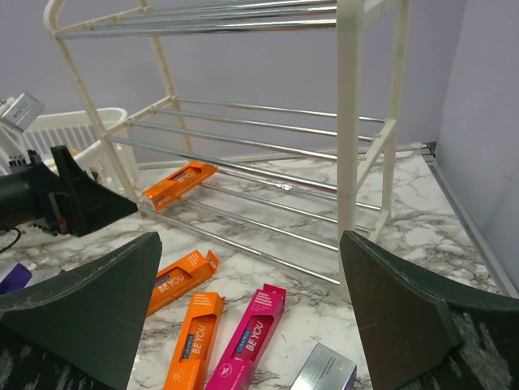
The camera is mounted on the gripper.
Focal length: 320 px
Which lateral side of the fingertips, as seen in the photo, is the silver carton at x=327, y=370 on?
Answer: Right
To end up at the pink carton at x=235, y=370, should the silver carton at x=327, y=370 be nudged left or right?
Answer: Left
